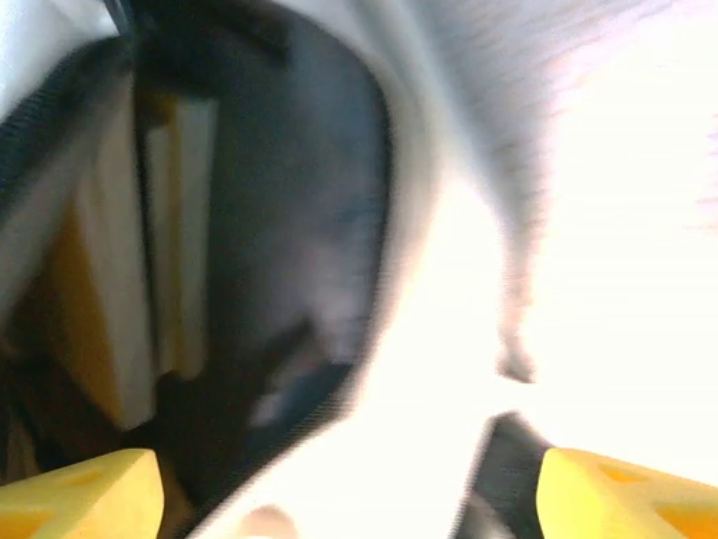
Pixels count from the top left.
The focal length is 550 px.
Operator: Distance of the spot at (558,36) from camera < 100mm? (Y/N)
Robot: N
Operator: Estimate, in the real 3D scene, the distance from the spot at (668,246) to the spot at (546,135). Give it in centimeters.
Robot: Approximately 4.2cm.
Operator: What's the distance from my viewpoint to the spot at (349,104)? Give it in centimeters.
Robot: Maybe 18.8cm.
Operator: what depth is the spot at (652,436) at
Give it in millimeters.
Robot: I'd estimate 144mm.
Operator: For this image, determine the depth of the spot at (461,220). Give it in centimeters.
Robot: Depth: 17.2cm.
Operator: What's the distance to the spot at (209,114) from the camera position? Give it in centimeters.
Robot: It's roughly 21.4cm from the lens.
